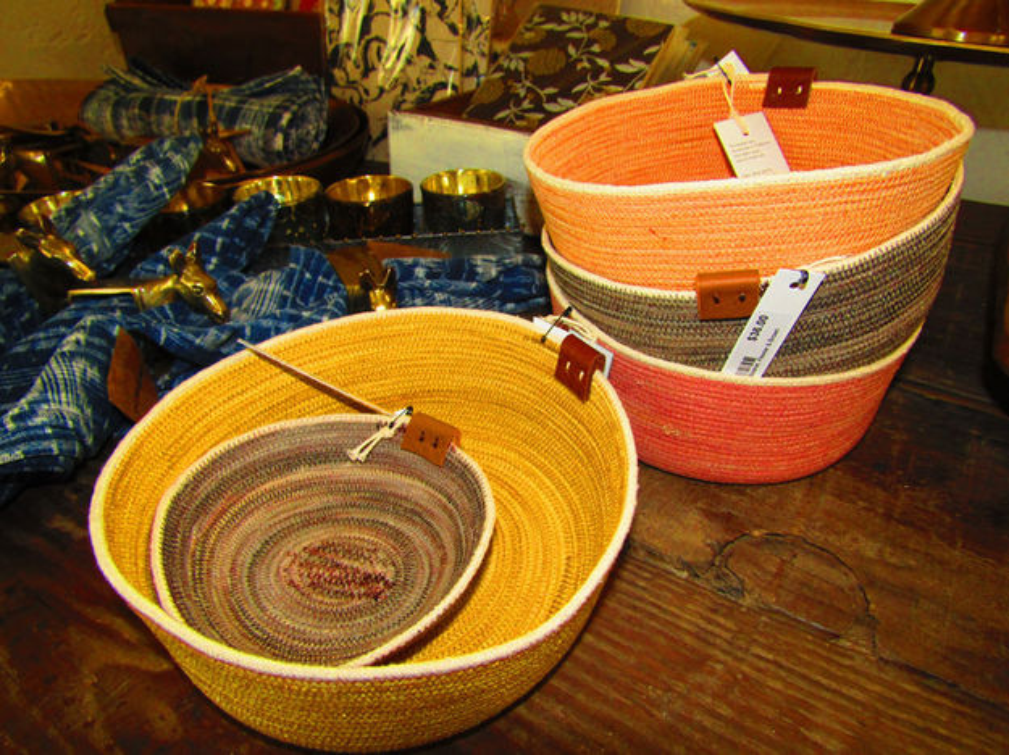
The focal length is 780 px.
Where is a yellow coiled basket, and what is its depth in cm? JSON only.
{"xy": [522, 565], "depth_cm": 40.1}
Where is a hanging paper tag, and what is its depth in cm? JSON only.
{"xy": [772, 321], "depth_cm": 35.7}
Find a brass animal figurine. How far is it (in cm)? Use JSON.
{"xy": [168, 287], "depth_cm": 51.6}
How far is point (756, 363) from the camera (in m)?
0.374
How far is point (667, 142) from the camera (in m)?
0.559
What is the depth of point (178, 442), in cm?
39.9
